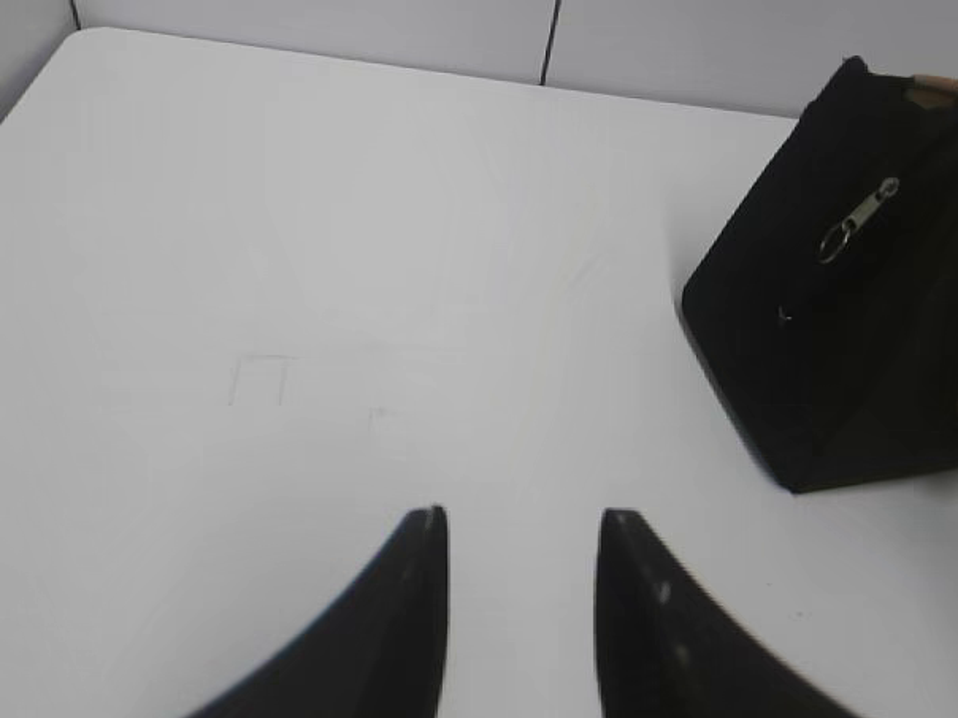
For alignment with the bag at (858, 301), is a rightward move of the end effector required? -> Yep
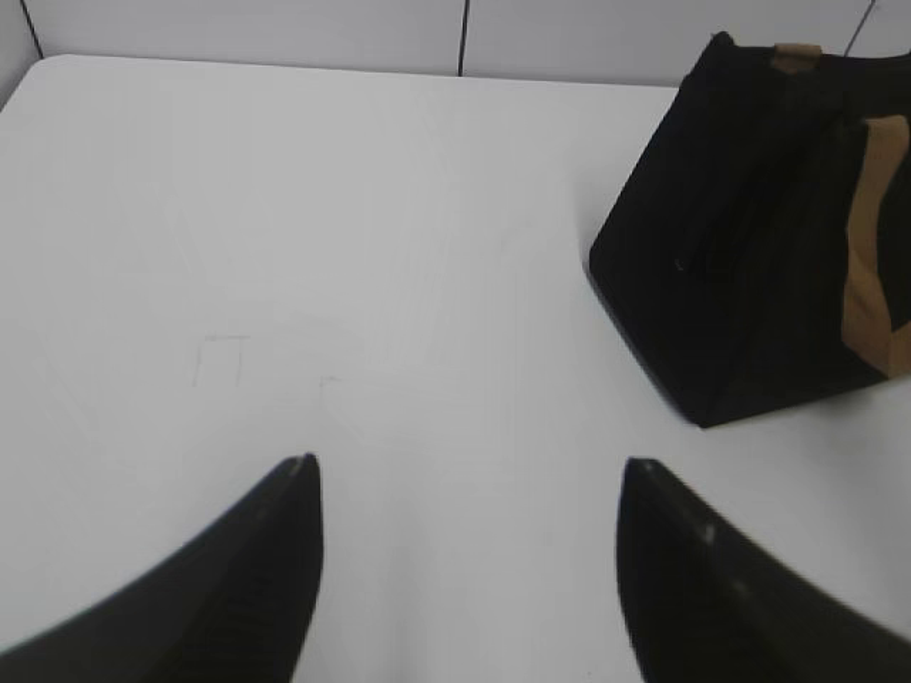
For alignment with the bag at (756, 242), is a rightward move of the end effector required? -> Yep
